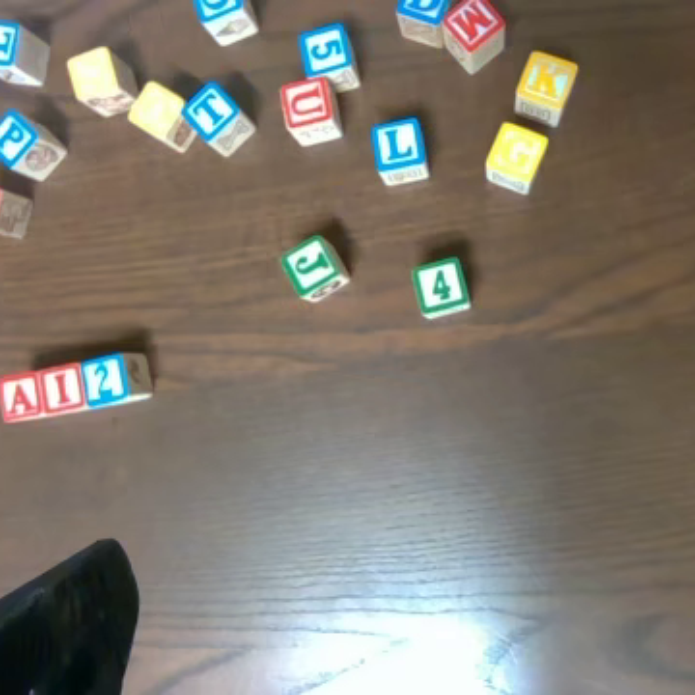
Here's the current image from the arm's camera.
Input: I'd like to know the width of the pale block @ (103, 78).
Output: approximately 0.038m
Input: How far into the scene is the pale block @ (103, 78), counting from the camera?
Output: approximately 0.410m
